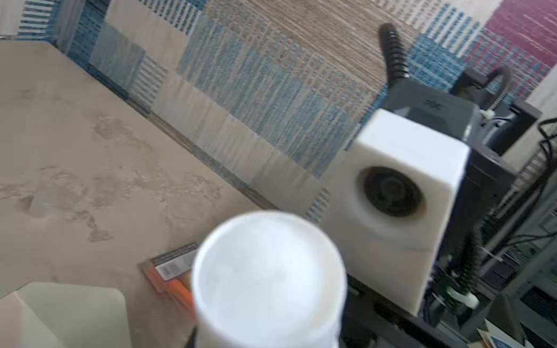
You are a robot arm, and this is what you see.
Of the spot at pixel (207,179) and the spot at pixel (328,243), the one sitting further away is the spot at pixel (207,179).
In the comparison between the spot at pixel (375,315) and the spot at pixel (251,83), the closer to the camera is the spot at pixel (375,315).
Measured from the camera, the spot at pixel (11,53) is 67 cm away.
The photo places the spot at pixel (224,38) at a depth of 73 cm.
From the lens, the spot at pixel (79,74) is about 75 cm away.
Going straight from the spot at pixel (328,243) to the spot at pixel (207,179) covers 68 cm.
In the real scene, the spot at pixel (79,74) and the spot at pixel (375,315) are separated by 81 cm, point to point.
